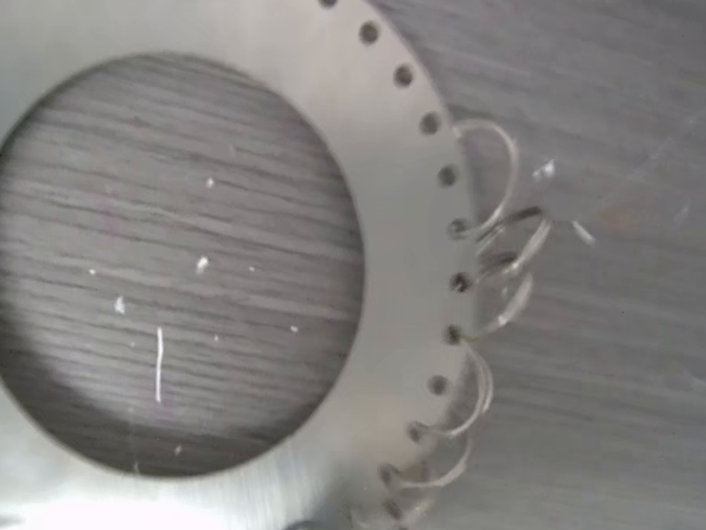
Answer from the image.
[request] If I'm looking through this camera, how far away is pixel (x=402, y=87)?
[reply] 13 cm
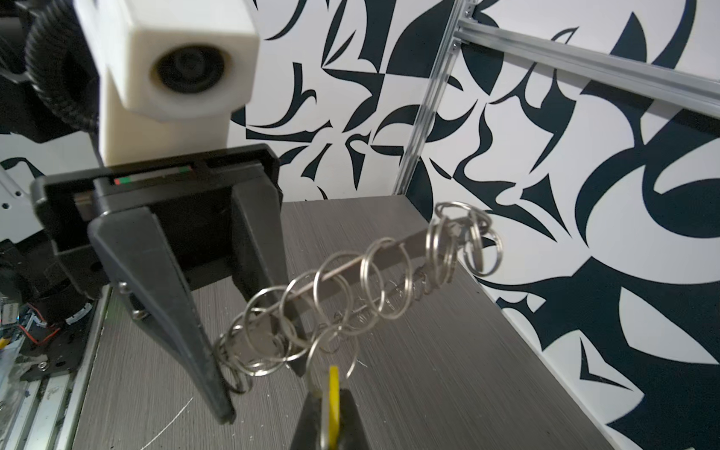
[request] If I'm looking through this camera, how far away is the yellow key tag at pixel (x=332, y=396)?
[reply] 8 cm
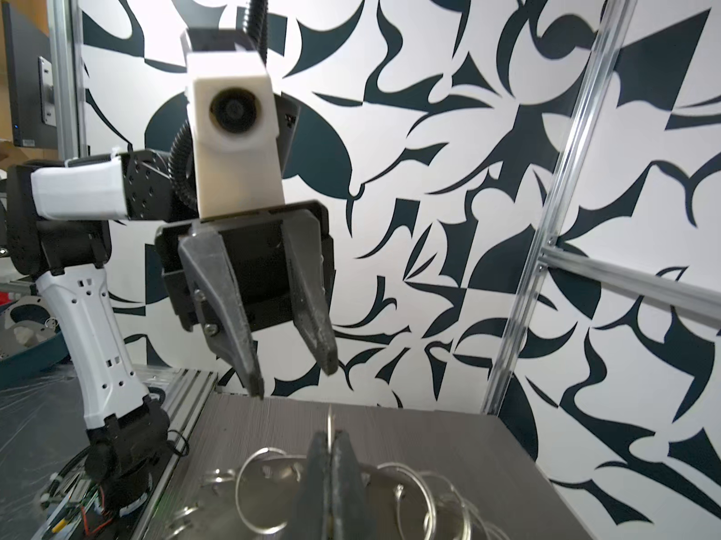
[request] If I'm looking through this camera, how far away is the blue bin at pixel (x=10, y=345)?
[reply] 58 cm
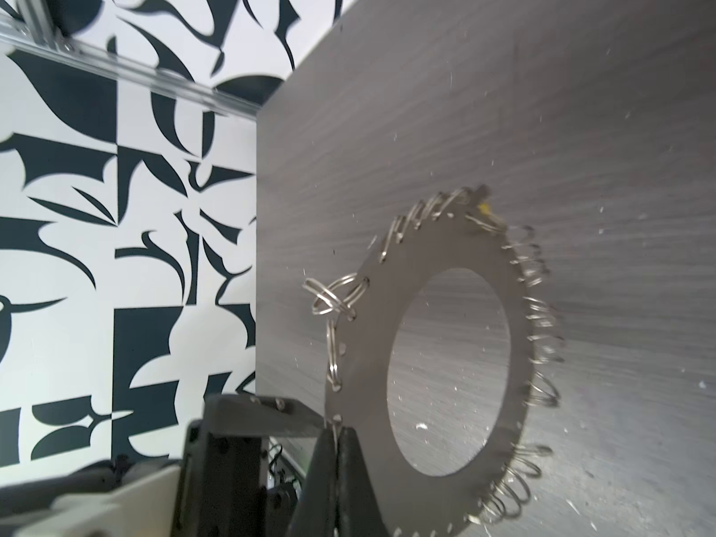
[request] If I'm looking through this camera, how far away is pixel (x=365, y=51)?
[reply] 43 cm
